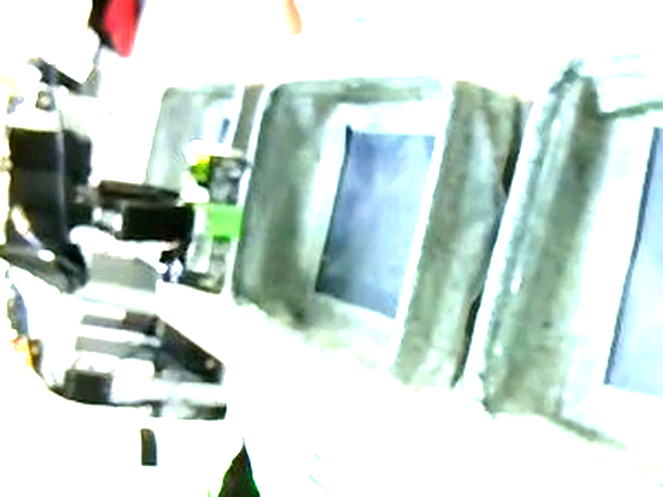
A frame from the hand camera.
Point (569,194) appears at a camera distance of four hundred seventy-one millimetres.
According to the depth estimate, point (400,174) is six hundred seventy-eight millimetres from the camera.
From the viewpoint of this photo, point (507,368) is four hundred fifty-six millimetres away.
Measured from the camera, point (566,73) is four hundred forty-three millimetres away.
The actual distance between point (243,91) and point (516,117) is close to three hundred forty-one millimetres.
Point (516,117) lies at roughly five hundred fifty-three millimetres from the camera.
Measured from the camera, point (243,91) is eight hundred five millimetres away.
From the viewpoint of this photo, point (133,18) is four thousand nine hundred thirty-eight millimetres away.
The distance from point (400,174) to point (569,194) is two hundred twenty-six millimetres.
